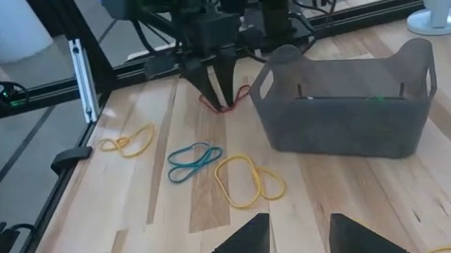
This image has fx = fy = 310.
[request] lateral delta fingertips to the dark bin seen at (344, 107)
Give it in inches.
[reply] Seen from the wrist camera, the dark bin seen at (344, 107) is offset from the fingertips by 2.4 in right.
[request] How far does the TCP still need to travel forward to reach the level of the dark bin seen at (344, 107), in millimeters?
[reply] Along where the gripper points, the separation between its tips and the dark bin seen at (344, 107) is 213 mm.
